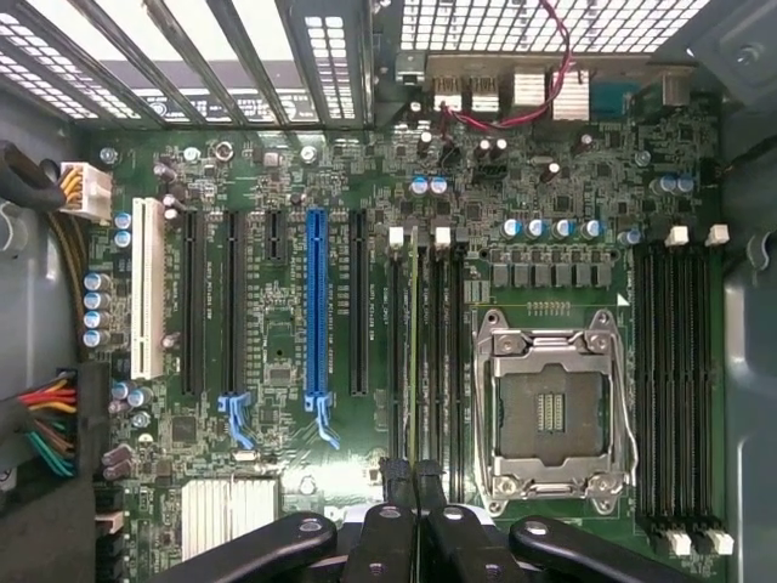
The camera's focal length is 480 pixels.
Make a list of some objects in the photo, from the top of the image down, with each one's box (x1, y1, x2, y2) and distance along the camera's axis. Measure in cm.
green computer motherboard: [90, 95, 725, 582]; 24.2 cm
white power connector: [59, 162, 113, 225]; 21.9 cm
multicolored wire bundle: [59, 168, 83, 205]; 21.3 cm
white expansion slot: [131, 198, 165, 379]; 22.6 cm
blue expansion slot: [304, 209, 339, 448]; 23.0 cm
black memory slot: [348, 210, 369, 396]; 23.7 cm
black memory slot: [180, 210, 206, 396]; 23.3 cm
black expansion slot: [263, 210, 288, 265]; 23.4 cm
black expansion slot: [222, 211, 246, 395]; 23.2 cm
black expansion slot: [634, 243, 721, 553]; 24.3 cm
black memory slot: [413, 243, 429, 459]; 24.1 cm
black memory slot: [449, 245, 466, 503]; 24.0 cm
black memory slot: [426, 248, 446, 463]; 24.0 cm
black memory slot: [693, 254, 713, 516]; 23.9 cm
black memory slot: [386, 256, 404, 458]; 24.1 cm
multicolored wire bundle: [17, 373, 76, 477]; 20.3 cm
silver heatsink: [182, 480, 279, 560]; 22.9 cm

